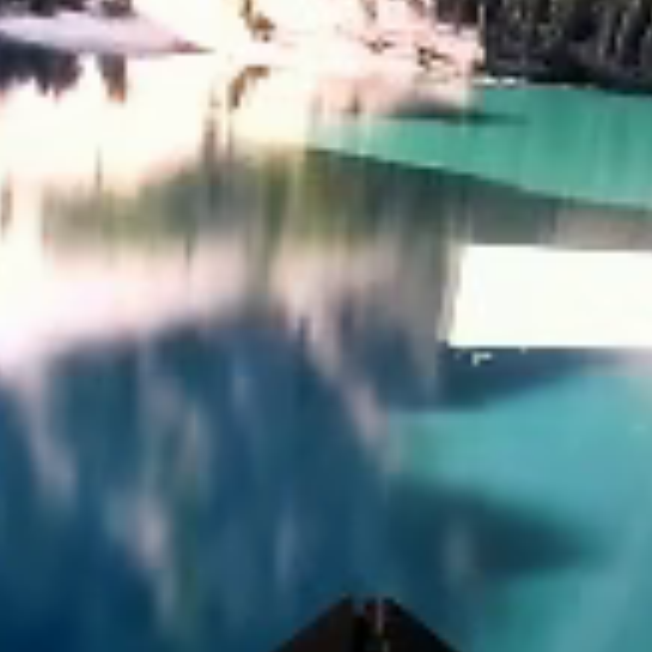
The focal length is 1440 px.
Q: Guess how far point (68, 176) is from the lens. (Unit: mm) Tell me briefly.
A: About 369 mm from the camera.
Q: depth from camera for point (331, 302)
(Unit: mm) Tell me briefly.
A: Maybe 408 mm.
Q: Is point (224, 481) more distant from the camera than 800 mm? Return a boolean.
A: False
